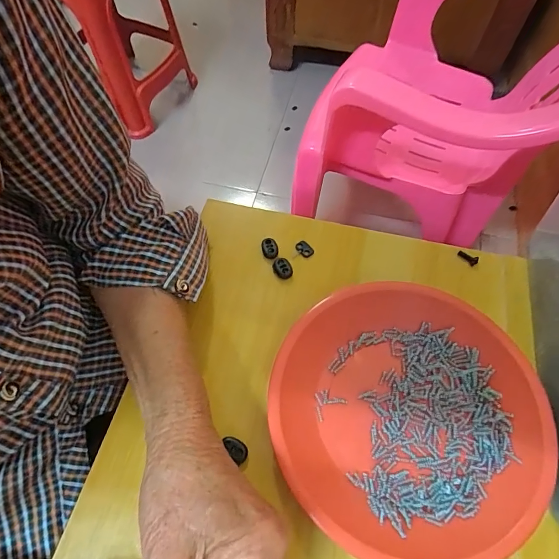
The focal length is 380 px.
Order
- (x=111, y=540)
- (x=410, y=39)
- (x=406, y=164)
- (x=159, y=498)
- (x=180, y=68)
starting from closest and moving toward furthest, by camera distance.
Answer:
(x=159, y=498) → (x=111, y=540) → (x=406, y=164) → (x=410, y=39) → (x=180, y=68)

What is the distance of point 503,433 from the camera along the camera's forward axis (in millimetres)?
274

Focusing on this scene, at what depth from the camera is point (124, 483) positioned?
274 millimetres

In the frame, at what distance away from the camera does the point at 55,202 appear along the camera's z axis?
0.247 metres

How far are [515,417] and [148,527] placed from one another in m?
0.253

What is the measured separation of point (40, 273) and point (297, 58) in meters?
1.140

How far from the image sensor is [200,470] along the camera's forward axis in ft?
0.655

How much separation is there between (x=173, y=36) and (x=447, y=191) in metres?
0.887

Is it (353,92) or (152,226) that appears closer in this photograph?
(152,226)

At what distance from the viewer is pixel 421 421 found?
285 millimetres

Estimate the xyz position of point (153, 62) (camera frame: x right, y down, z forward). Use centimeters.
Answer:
(-39.3, -67.9, 118.6)

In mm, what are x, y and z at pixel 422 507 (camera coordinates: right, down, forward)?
(97, 155, 257)

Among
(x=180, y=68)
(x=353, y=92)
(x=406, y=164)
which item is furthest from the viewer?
(x=180, y=68)

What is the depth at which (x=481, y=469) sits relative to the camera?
267 millimetres

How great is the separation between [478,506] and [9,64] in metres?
0.368

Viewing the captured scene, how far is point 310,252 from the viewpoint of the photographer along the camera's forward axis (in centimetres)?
35.9

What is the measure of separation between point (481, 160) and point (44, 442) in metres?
0.713

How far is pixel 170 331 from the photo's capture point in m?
0.265

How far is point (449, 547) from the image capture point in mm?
236

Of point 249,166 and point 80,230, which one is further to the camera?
point 249,166

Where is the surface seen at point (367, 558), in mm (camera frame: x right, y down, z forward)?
(53, 169, 229)

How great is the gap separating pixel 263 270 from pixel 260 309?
42 mm
